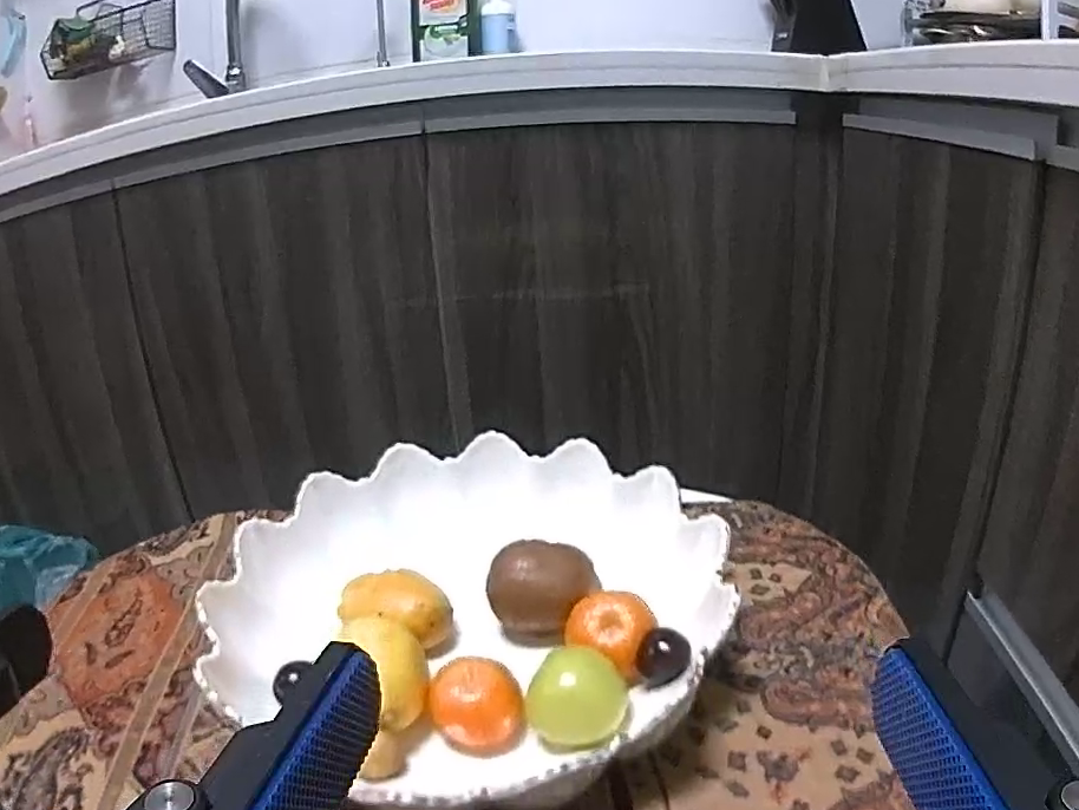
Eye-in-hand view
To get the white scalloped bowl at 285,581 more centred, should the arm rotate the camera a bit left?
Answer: Yes.
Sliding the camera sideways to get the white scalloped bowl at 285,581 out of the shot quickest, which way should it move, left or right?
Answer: Right.
